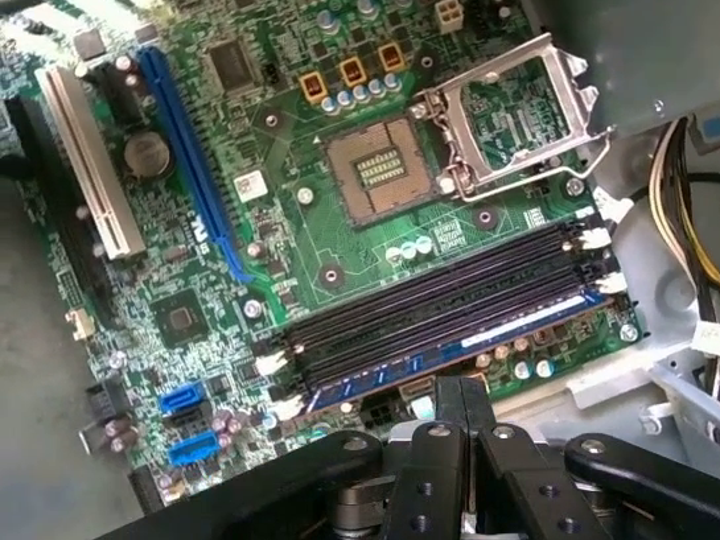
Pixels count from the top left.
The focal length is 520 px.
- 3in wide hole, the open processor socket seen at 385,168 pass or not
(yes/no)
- Yes.
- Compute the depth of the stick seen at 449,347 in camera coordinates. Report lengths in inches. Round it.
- Close to 9in.
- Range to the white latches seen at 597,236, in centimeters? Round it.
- Looks like 22cm.
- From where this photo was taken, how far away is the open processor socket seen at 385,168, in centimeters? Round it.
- Roughly 24cm.
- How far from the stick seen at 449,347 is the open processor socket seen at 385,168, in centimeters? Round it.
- They're about 8cm apart.
